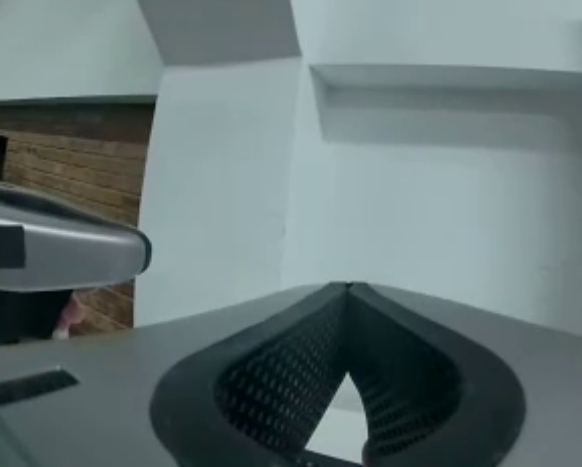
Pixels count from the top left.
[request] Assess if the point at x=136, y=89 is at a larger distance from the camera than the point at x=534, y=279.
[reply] yep
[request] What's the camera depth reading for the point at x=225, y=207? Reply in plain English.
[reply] The point at x=225, y=207 has a depth from the camera of 66.8 centimeters.
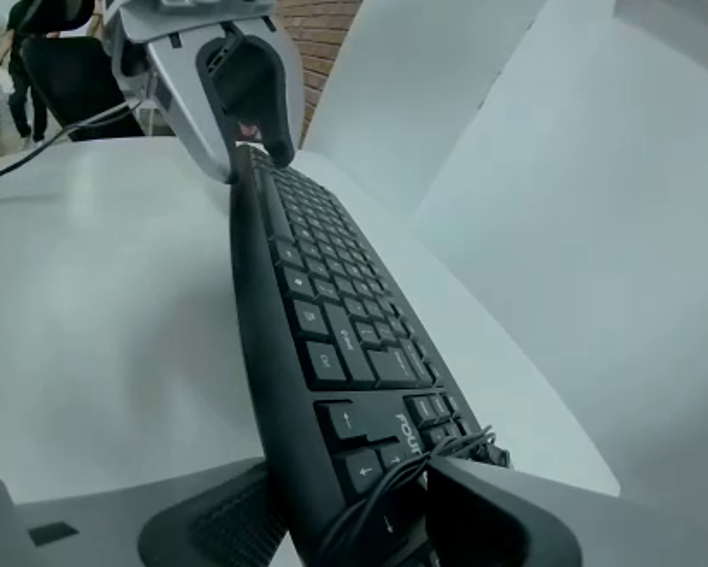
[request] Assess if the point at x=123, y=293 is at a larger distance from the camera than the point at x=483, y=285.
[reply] nope
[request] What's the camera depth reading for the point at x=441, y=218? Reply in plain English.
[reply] The point at x=441, y=218 has a depth from the camera of 39.0 centimeters.
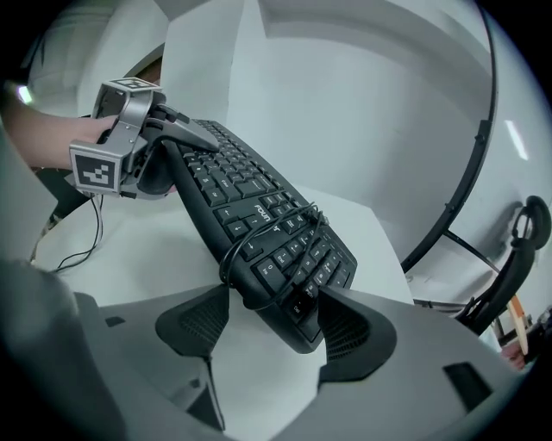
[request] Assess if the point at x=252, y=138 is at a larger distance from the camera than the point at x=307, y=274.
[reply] yep
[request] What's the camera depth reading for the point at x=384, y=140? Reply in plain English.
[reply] The point at x=384, y=140 has a depth from the camera of 36.4 centimeters.
